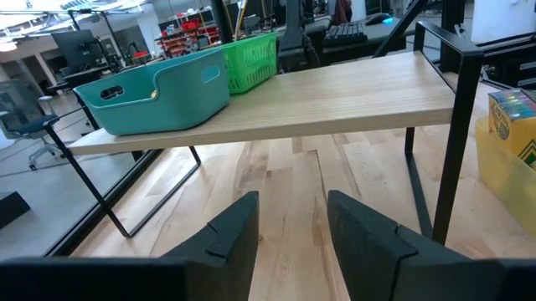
Suppose a robot must pull the yellow bin at [507, 175], not push it, so it lines up with the image centre. Which side of the yellow bin at [507, 175] should the gripper hold, left or right?
left

Which side of centre, left or right, is the only one the part of the yellow bin at [507, 175] is absent from?
left

Suppose the left side of the image were blacked out. Would the teal bin at [187, 79] be hidden?
yes

